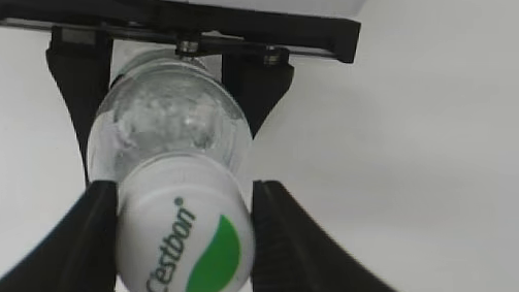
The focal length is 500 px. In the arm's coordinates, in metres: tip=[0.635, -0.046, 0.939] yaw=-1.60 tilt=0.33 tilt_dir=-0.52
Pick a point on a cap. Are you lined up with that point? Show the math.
Cap: pixel (187, 242)
Spot straight below the gripper: (186, 219)
Offset right in the image ≈ -0.004 m
Offset up in the image ≈ 0.003 m
Image right, in the arm's axes = (cos(yaw), sin(yaw)) = (cos(-1.60), sin(-1.60)) = (-0.029, -1.000)
Image up, in the arm's axes = (-sin(yaw), cos(yaw)) = (1.000, -0.029)
Move = offset right × image right + offset up × image up = -0.004 × (-0.029, -1.000) + 0.003 × (1.000, -0.029) = (0.003, 0.004) m
Target = tip + move = (0.635, -0.046) + (0.003, 0.004) = (0.638, -0.042) m
Length of the move = √(0.003² + 0.004²) = 0.005 m
Lined up (within 0.02 m)? 0.005 < 0.02, so yes
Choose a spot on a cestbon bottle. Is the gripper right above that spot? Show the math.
Cestbon bottle: pixel (169, 121)
Spot straight below the gripper: (186, 219)
Offset right in the image ≈ 0.001 m
Offset up in the image ≈ 0.018 m
Image right, in the arm's axes = (cos(yaw), sin(yaw)) = (cos(-1.60), sin(-1.60)) = (-0.029, -1.000)
Image up, in the arm's axes = (-sin(yaw), cos(yaw)) = (1.000, -0.029)
Move = offset right × image right + offset up × image up = 0.001 × (-0.029, -1.000) + 0.018 × (1.000, -0.029) = (0.018, -0.002) m
Target = tip + move = (0.635, -0.046) + (0.018, -0.002) = (0.653, -0.048) m
Length of the move = √(0.018² + (-0.002)²) = 0.018 m
Lined up (within 0.02 m)? 0.018 < 0.02, so yes
